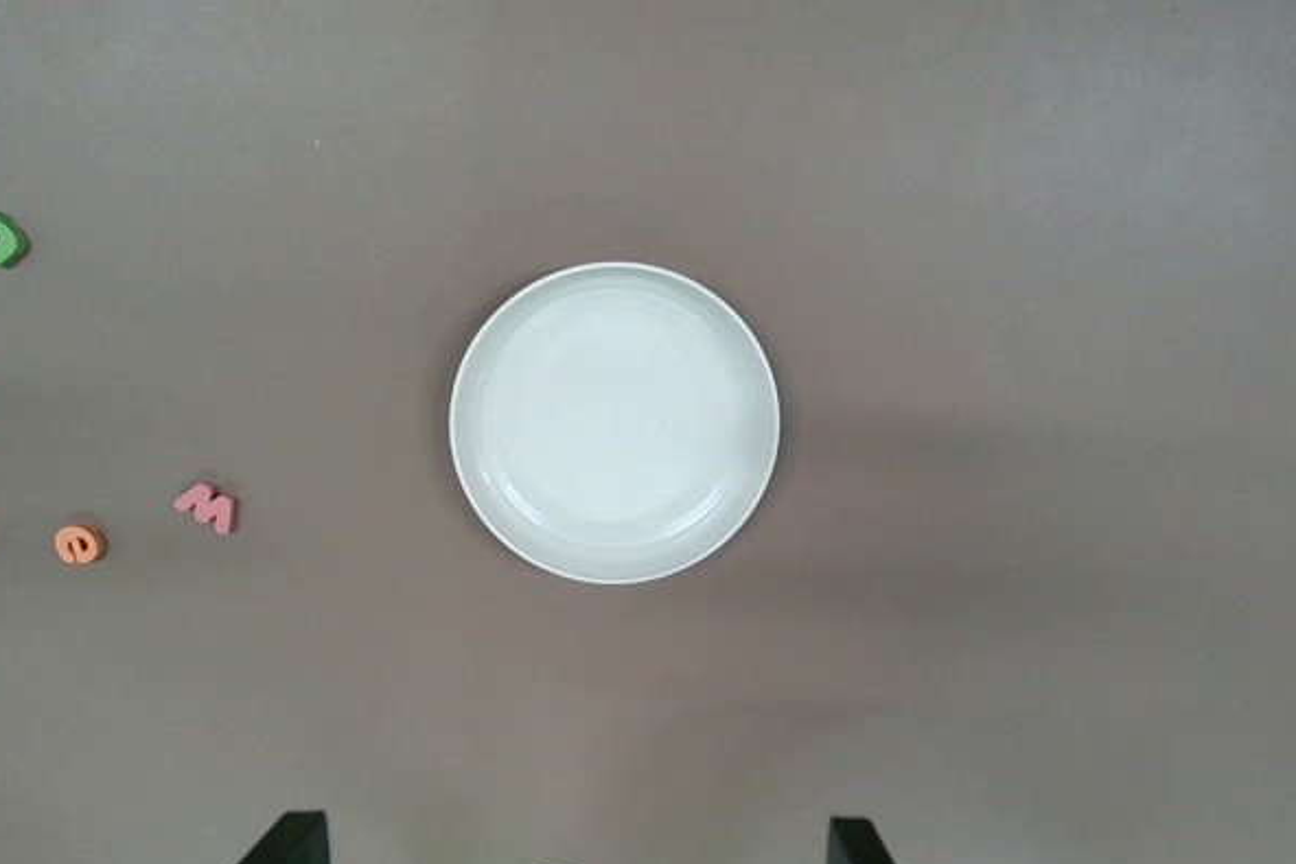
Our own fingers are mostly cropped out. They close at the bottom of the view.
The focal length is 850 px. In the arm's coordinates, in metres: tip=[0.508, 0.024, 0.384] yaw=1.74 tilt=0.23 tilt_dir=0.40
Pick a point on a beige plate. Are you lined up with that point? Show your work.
Beige plate: pixel (618, 425)
Where the gripper would land: (584, 418)
Offset right in the image ≈ 0.021 m
Offset up in the image ≈ -0.005 m
Image right, in the arm's axes = (cos(yaw), sin(yaw)) = (cos(1.74), sin(1.74)) = (-0.168, 0.986)
Image up, in the arm's axes = (-sin(yaw), cos(yaw)) = (-0.986, -0.168)
Move = offset right × image right + offset up × image up = 0.021 × (-0.168, 0.986) + (-0.005) × (-0.986, -0.168) = (0.001, 0.022) m
Target = tip + move = (0.508, 0.024) + (0.001, 0.022) = (0.509, 0.046) m
Distance to move = √(0.001² + 0.022²) = 0.022 m
Lined up (within 0.02 m)? 0.022 ≥ 0.02, so no
